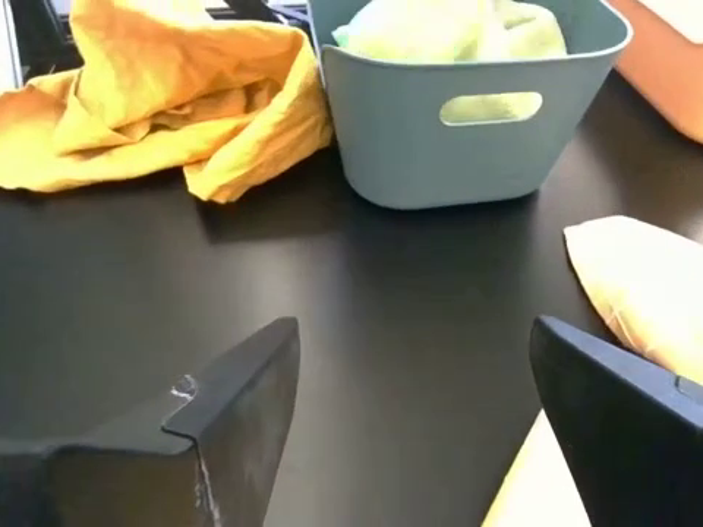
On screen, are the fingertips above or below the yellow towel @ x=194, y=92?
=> Below.
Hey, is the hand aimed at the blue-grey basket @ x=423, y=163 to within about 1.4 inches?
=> Yes.
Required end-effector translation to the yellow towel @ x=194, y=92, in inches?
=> Left by 6 inches, up by 2 inches, forward by 11 inches.
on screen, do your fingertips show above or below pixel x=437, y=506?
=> Above.
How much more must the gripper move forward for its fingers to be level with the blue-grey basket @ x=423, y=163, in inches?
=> 8 inches.
